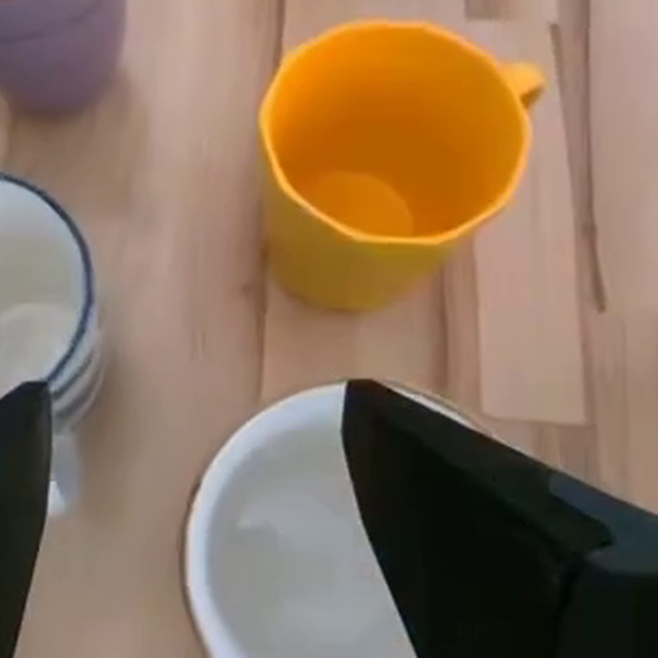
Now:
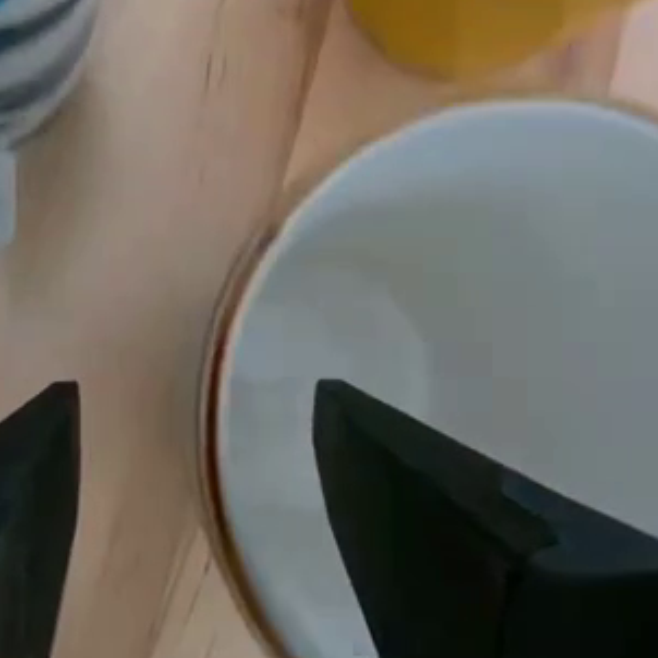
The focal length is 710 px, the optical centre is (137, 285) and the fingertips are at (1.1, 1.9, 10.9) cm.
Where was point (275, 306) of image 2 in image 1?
[268, 500]
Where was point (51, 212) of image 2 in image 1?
[107, 459]
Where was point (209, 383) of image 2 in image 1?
[180, 538]
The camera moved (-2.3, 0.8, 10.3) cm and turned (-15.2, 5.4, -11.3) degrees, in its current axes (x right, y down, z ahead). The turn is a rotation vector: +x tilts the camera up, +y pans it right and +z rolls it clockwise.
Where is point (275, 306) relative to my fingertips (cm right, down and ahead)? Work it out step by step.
Match in image 1: (268, 500)
Lens distortion: small
With the camera's turn undone = (268, 500) rotated by (15.2, -5.4, 11.3) degrees = (171, 319)
Shift in x = 171 - 275 = -104 px
Pixels from centre = 171 - 137 = 34 px
Depth = (focal length * move right - pixels from centre * move ahead) / shift = (710 * (-2.3) - 34 * 10.3) / (-104) = (-1633 - 350.2) / (-104) = -1983.2 / (-104) = 19.1 cm
Right of the camera = (x - centre x) * depth / focal length = (275 - 137) * 19.1 / 710 = 3.7 cm
Down from the camera = (y - centre y) * depth / focal length = (306 - 285) * 19.1 / 710 = 0.6 cm
From the fingertips = (right, down, depth) - fingertips = (3.7, 0.6, 19.1) - (1.1, 1.9, 10.9) = (2.6, -1.3, 8.2) cm
Is that point where the fingertips would close? no
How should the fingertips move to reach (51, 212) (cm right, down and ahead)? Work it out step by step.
Match in image 1: (107, 459)
Lens distortion: small
With the camera's turn undone = (107, 459) rotated by (15.2, -5.4, 11.3) degrees = (27, 253)
Shift in y = 253 - 212 = 41 px
Pixels from centre = 253 - 285 = -32 px
Depth = (focal length * move down - pixels from centre * move ahead) / shift = (710 * 0.8 - (-32) * 10.3) / 41 = (568 - (-329.6)) / 41 = 897.6 / 41 = 21.9 cm
Right of the camera = (x - centre x) * depth / focal length = (51 - 137) * 21.9 / 710 = -2.7 cm
Down from the camera = (y - centre y) * depth / focal length = (212 - 285) * 21.9 / 710 = -2.3 cm
From the fingertips = (right, down, depth) - fingertips = (-2.7, -2.3, 21.9) - (1.1, 1.9, 10.9) = (-3.8, -4.2, 11.0) cm
Is that point where the fingertips would close? no
